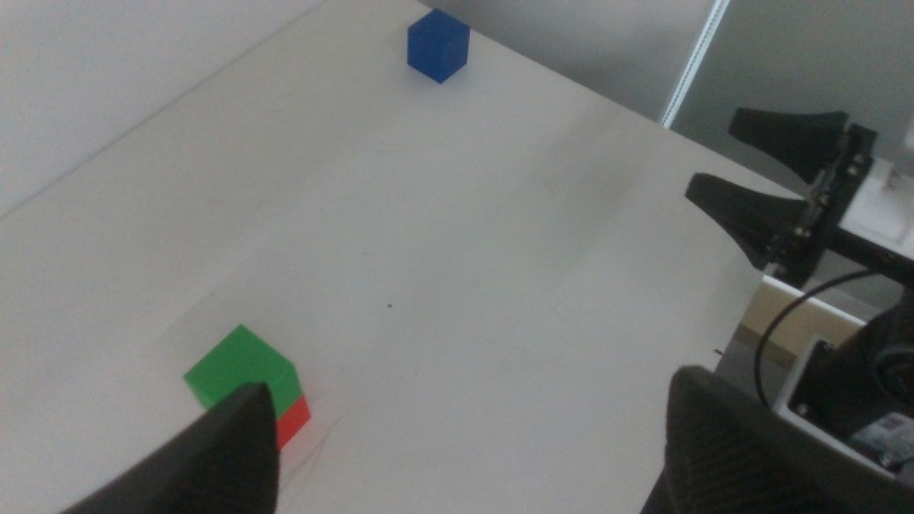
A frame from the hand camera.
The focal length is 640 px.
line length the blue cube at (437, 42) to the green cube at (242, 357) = 43 centimetres
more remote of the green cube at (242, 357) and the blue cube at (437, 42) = The blue cube
